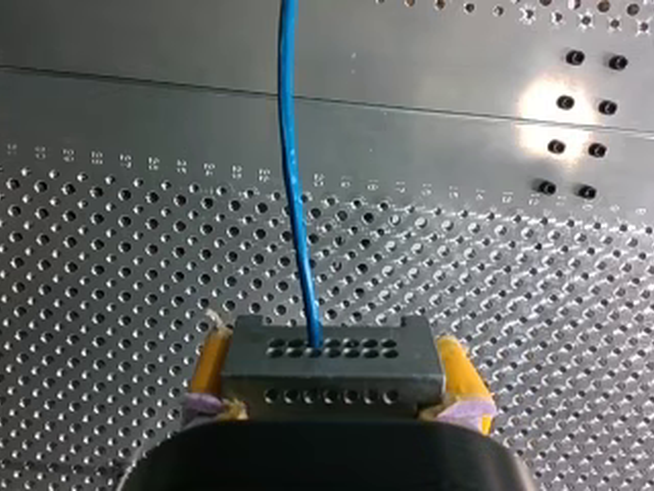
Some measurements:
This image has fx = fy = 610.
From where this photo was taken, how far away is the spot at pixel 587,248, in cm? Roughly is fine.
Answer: 47 cm
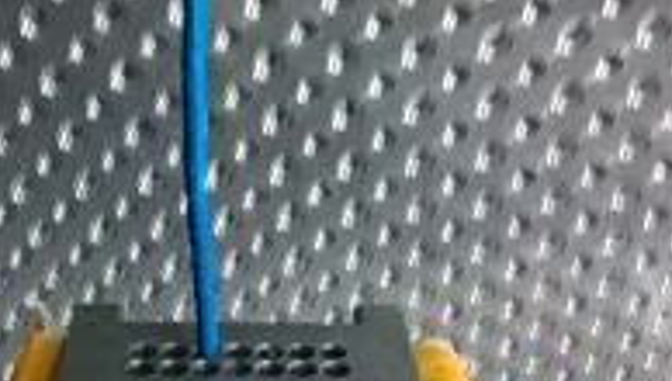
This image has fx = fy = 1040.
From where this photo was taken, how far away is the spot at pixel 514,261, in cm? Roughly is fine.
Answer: 34 cm
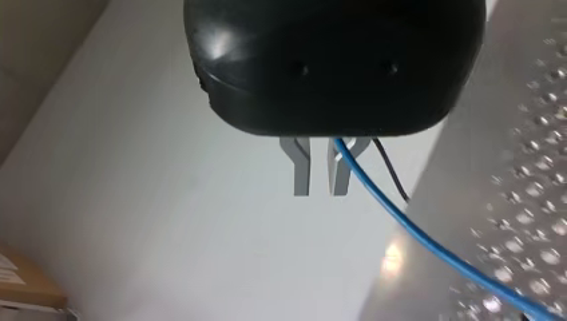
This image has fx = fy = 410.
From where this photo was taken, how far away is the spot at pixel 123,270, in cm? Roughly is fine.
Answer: 130 cm
